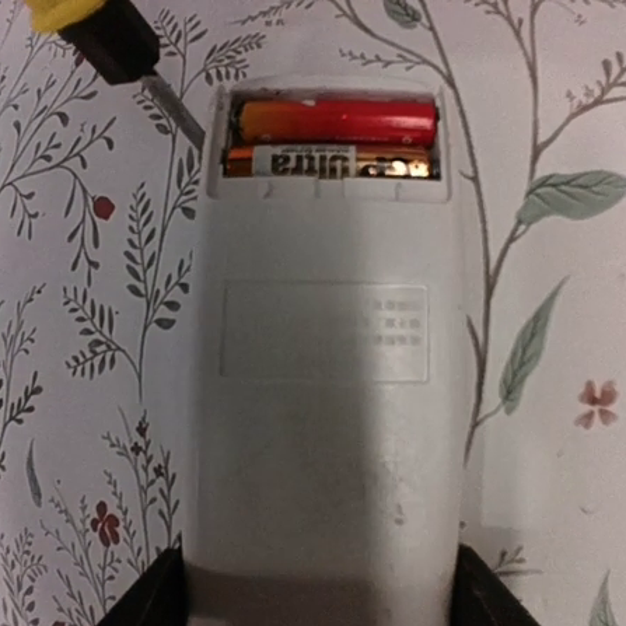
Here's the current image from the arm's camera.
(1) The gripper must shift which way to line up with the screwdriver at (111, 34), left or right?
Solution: To reach the screwdriver, the hand has to go left.
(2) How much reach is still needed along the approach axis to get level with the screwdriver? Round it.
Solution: Looking down the gripper's axis, the fingertips are behind the screwdriver by 0.02 m.
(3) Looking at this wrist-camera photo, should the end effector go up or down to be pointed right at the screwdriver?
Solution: Going by the hand-eye camera, the hand must shift toward the screwdriver up.
